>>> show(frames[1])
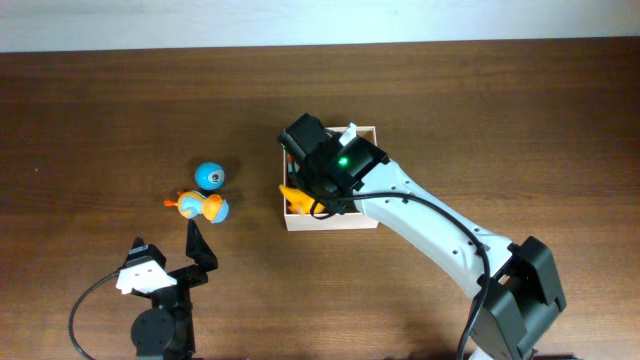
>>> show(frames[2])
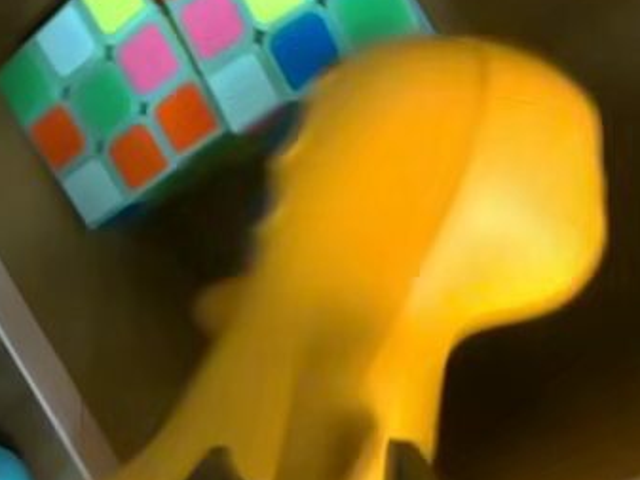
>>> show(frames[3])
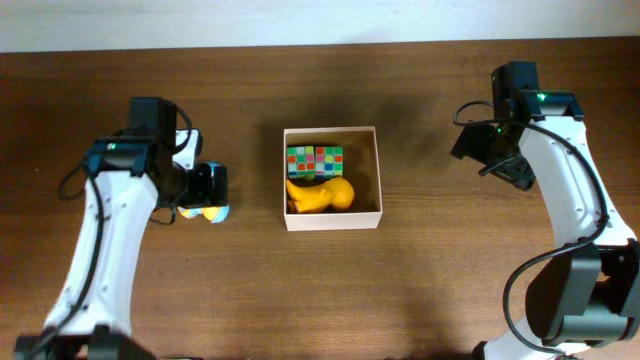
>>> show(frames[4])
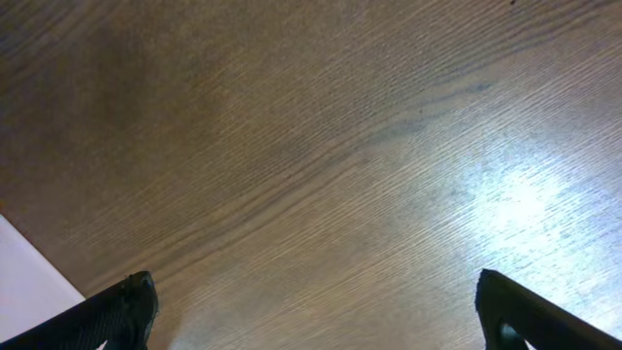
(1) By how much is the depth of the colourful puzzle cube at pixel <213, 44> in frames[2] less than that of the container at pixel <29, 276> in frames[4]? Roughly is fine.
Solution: 71 mm.
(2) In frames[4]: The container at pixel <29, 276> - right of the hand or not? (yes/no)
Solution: No.
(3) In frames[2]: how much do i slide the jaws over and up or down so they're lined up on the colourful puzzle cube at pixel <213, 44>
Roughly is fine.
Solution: Left 22 mm, then up 53 mm.
